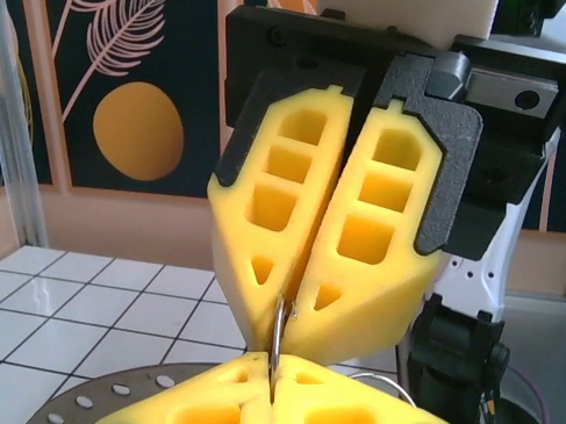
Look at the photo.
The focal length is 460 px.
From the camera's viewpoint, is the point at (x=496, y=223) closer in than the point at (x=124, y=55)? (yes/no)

yes

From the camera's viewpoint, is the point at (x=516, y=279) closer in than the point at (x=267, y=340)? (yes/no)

no

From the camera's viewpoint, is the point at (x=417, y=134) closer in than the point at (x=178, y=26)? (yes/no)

yes

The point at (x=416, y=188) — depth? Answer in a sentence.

Looking through the camera, the point at (x=416, y=188) is about 10.5 centimetres away.

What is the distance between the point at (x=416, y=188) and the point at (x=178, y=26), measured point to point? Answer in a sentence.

The distance from the point at (x=416, y=188) to the point at (x=178, y=26) is 72.9 centimetres.

